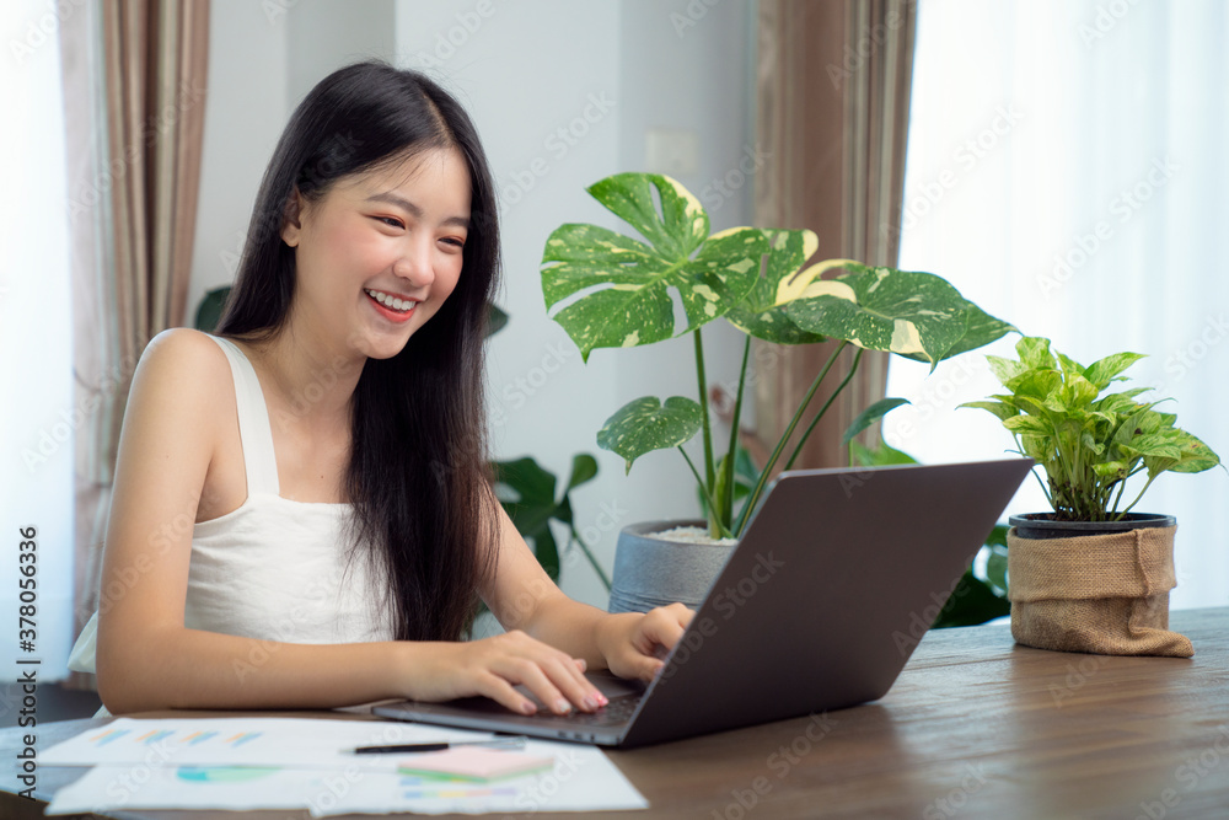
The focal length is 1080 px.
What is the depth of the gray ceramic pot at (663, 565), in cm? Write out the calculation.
Endpoints: (615, 552), (731, 552)
Physical size: about 15.8 cm
Size in pixels = 731 - 615 = 116 px
Distance from the camera = focal length * physical size / size in pixels = 1080 * 15.8 / 116 = 147.1 cm
